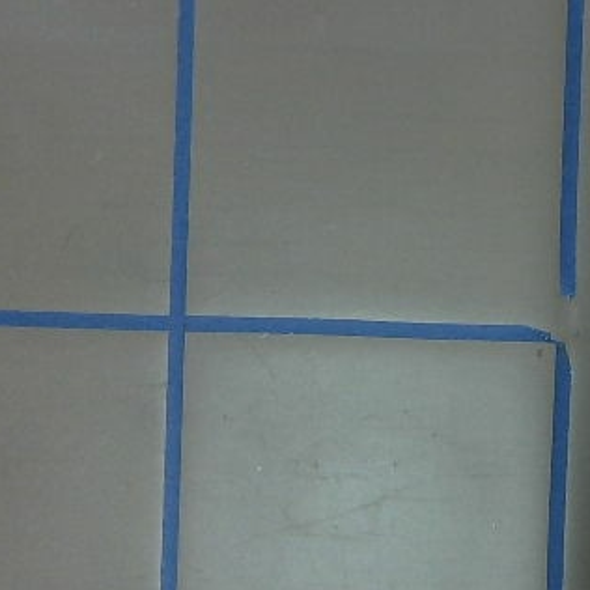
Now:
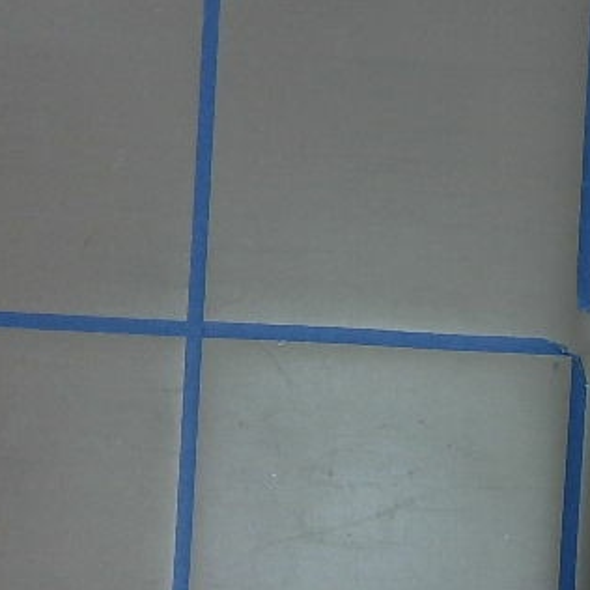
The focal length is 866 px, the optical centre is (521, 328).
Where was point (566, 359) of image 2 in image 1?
[550, 346]
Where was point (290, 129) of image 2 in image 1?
[268, 121]
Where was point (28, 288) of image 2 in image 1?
[10, 285]
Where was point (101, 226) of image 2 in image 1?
[81, 222]
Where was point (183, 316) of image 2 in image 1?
[165, 311]
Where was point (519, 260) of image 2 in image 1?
[501, 247]
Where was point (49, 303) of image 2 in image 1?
[31, 300]
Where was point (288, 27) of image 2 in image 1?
[264, 17]
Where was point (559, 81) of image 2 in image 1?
[537, 65]
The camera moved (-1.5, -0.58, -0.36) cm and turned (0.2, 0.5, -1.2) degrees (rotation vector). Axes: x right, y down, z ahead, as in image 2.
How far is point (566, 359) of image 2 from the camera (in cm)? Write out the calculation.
Match in image 1: (550, 346)
Lens distortion: small
Without the rotation = (550, 346) rotated by (-0.2, -0.5, 1.2) degrees = (542, 350)
Disparity in x = 542 - 566 = -24 px
Pixels from centre = 542 - 521 = 21 px
Depth = (focal length × move right - pixels from centre × move ahead) / disparity = (866 × (-1.5) - 21 × (-0.36)) / (-24) = (-1299 - (-7.56)) / (-24) = -1291.44 / (-24) = 53.8 cm
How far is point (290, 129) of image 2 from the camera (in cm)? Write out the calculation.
Match in image 1: (268, 121)
Lens distortion: small
Without the rotation = (268, 121) rotated by (-0.2, -0.5, 1.2) degrees = (264, 118)
Disparity in x = 264 - 290 = -26 px
Pixels from centre = 264 - 521 = -257 px
Depth = (focal length × move right - pixels from centre × move ahead) / disparity = (866 × (-1.5) - (-257) × (-0.36)) / (-26) = (-1299 - 92.52) / (-26) = -1391.52 / (-26) = 53.5 cm
